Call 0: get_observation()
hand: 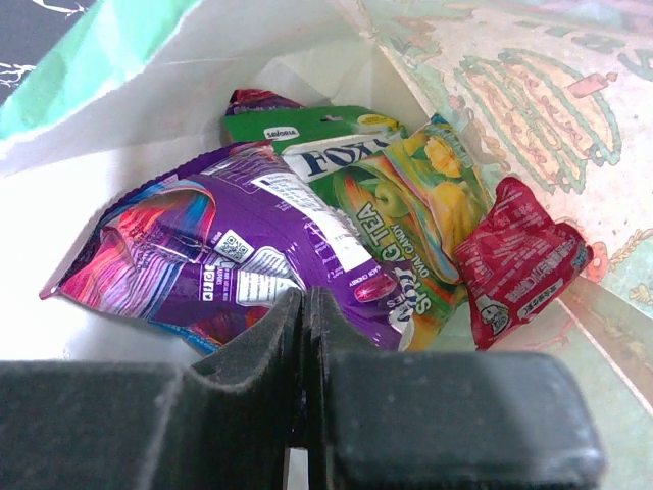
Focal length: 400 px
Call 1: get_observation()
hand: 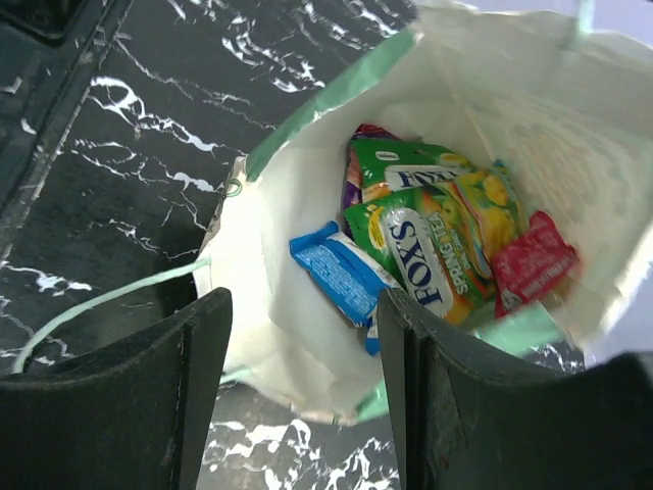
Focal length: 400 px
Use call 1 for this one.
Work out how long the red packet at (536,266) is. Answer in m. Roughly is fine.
0.07 meters
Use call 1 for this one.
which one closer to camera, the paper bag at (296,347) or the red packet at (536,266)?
The paper bag
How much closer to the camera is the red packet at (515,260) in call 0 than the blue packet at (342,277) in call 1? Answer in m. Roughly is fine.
0.08 meters
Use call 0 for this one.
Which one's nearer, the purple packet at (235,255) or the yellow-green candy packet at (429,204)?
The purple packet
